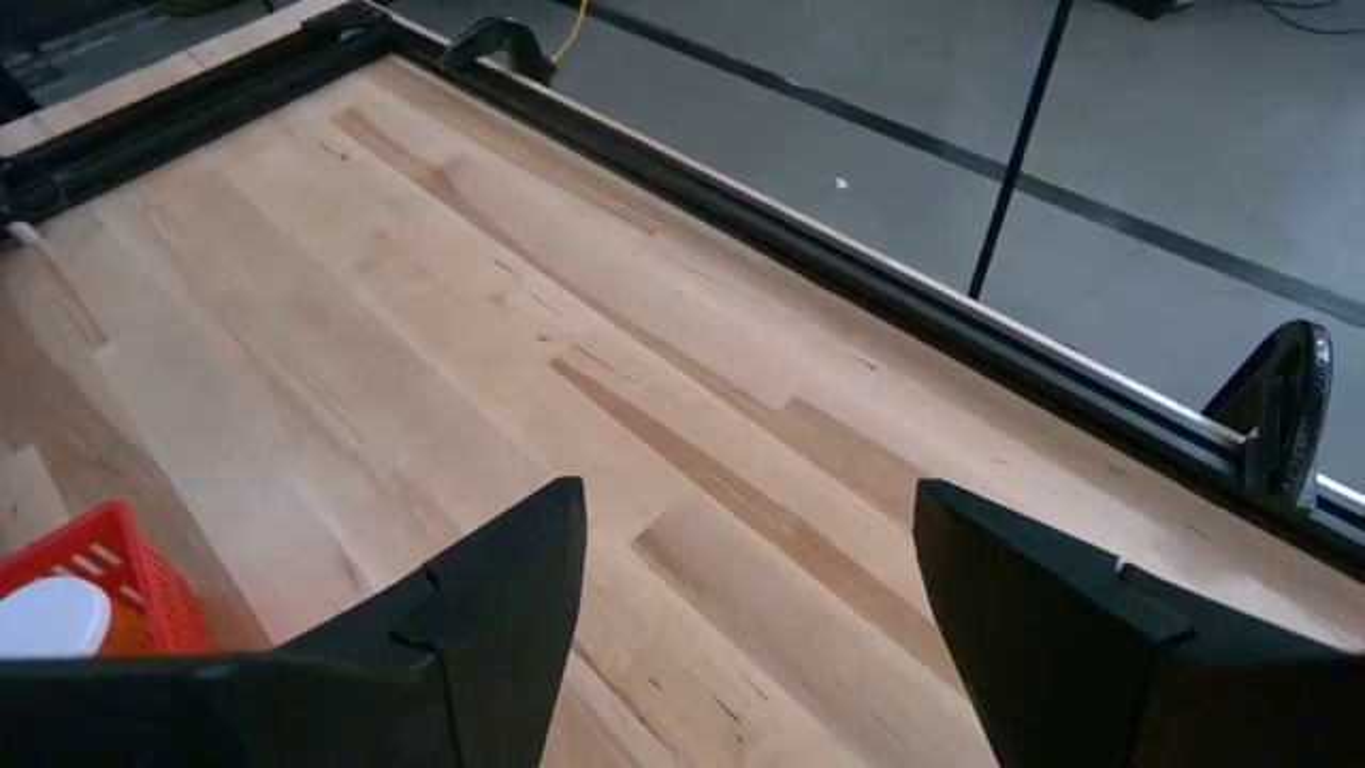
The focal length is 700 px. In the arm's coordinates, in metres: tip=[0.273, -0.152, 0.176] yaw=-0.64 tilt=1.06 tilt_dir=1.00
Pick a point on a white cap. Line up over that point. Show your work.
White cap: at (54, 611)
Spot straight below the gripper: (794, 763)
Gap right in the image ≈ -0.252 m
Gap up in the image ≈ 0.038 m
Image right, in the arm's axes = (cos(yaw), sin(yaw)) = (cos(-0.64), sin(-0.64)) = (0.802, -0.597)
Image up, in the arm's axes = (-sin(yaw), cos(yaw)) = (0.597, 0.802)
Move = gap right × image right + gap up × image up = -0.252 × (0.802, -0.597) + 0.038 × (0.597, 0.802) = (-0.179, 0.181) m
Goal = tip + move = (0.273, -0.152) + (-0.179, 0.181) = (0.094, 0.029) m
Length of the move = √((-0.179)² + 0.181²) = 0.255 m
Already lined up (within 0.02 m)? 0.255 ≥ 0.02, so no
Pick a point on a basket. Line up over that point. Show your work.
Basket: at (97, 551)
Spot straight below the gripper: (794, 763)
Gap right in the image ≈ -0.273 m
Gap up in the image ≈ 0.071 m
Image right, in the arm's axes = (cos(yaw), sin(yaw)) = (cos(-0.64), sin(-0.64)) = (0.802, -0.597)
Image up, in the arm's axes = (-sin(yaw), cos(yaw)) = (0.597, 0.802)
Move = gap right × image right + gap up × image up = -0.273 × (0.802, -0.597) + 0.071 × (0.597, 0.802) = (-0.177, 0.220) m
Goal = tip + move = (0.273, -0.152) + (-0.177, 0.220) = (0.096, 0.068) m
Length of the move = √((-0.177)² + 0.220²) = 0.282 m
Already lined up (within 0.02 m)? 0.282 ≥ 0.02, so no
